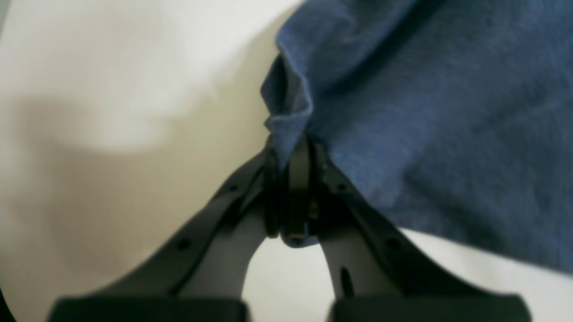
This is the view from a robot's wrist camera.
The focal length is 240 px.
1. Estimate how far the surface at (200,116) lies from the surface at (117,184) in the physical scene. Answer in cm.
9.4
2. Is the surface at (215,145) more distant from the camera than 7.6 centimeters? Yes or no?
Yes
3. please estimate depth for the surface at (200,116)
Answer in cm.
17.5
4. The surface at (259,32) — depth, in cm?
16.4
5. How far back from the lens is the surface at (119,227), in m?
0.201
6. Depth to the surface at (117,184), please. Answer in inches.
7.7
